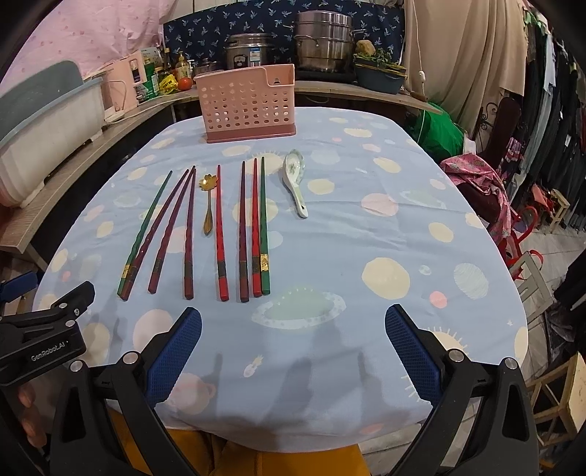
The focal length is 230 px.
What's the depth of the spot at column 269, row 425 in this frame? A rough figure will do.
About 12 cm.
distance camera the spot at column 384, row 350
A rough figure will do.
About 16 cm.
Checking: how far is the spot at column 356, row 161 from my camera right now? A rough figure will do.
About 34 cm.
Is the spot at column 270, row 133 more in the foreground than the spot at column 244, row 246? (yes/no)
No.
